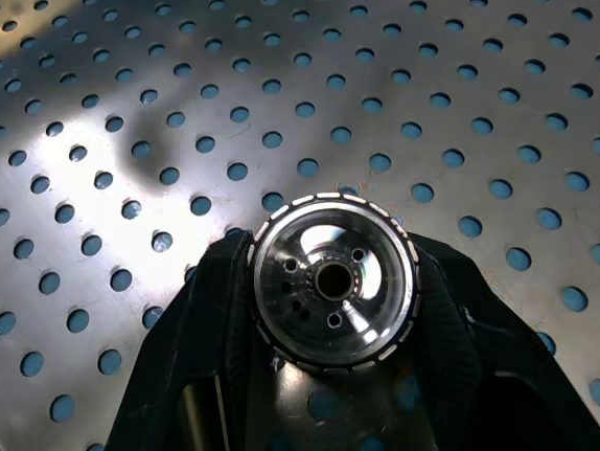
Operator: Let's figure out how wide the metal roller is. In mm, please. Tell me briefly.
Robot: Approximately 34 millimeters.
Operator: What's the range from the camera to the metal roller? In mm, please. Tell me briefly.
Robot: 85 millimeters from the camera.
